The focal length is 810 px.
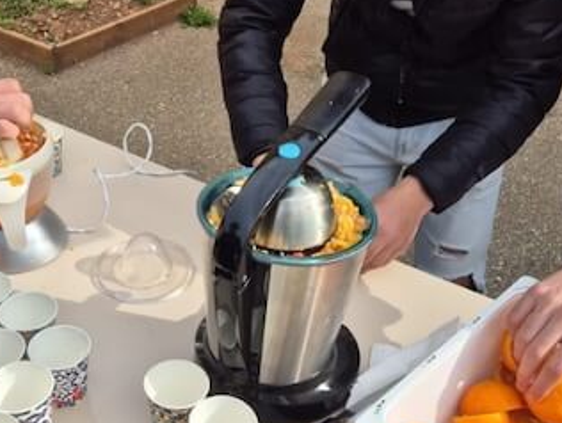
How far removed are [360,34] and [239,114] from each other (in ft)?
1.14

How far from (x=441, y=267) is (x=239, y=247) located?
1.23m

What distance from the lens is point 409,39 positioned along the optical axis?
1.76 metres

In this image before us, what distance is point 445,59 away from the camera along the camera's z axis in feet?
5.86

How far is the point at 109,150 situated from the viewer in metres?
1.81

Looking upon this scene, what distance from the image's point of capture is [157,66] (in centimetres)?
441

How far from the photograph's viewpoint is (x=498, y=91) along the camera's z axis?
5.51 ft

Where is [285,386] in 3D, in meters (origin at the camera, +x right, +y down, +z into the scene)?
(0.01, 0.26, 1.18)

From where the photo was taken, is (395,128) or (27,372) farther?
(395,128)

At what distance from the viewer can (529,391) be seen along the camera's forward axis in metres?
1.18

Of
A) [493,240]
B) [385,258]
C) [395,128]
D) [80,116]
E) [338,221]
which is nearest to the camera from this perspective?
[338,221]

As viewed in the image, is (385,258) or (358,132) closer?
(385,258)

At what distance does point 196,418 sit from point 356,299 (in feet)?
1.47

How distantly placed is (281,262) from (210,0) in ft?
14.1

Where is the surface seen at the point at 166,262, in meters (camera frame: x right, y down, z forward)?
(-0.21, 0.09, 1.47)

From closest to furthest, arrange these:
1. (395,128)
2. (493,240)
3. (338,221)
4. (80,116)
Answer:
(338,221) < (395,128) < (493,240) < (80,116)

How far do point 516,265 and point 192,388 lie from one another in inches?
84.9

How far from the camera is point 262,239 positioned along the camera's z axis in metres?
1.04

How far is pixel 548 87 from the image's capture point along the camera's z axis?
1692mm

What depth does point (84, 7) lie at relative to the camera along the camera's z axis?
4.76m

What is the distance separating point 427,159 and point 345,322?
418 millimetres

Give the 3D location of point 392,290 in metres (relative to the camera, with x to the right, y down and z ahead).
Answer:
(0.20, 0.14, 1.46)
